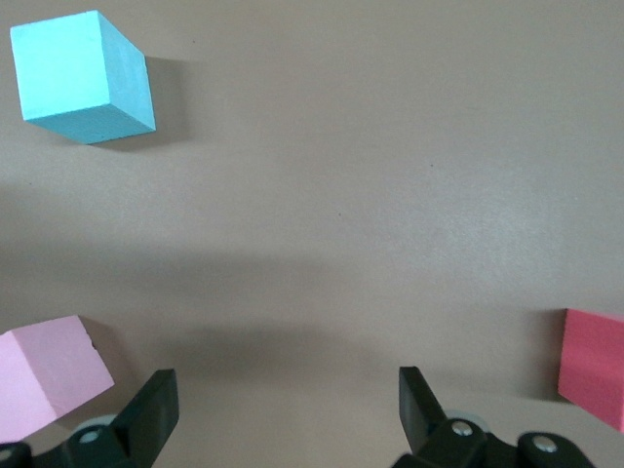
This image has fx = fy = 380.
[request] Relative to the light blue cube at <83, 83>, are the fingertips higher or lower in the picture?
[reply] Lower
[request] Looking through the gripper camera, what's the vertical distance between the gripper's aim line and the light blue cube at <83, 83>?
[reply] Up by 14.6 centimeters
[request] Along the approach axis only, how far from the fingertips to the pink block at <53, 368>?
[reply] 7.6 centimeters
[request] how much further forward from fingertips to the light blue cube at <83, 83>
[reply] 8.9 centimeters
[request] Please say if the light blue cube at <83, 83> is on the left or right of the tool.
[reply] Left
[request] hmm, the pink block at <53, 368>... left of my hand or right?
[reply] Left
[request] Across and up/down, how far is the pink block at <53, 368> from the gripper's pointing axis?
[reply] Left by 15.8 centimeters / down by 3.5 centimeters
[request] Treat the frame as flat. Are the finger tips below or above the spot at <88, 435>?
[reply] Above
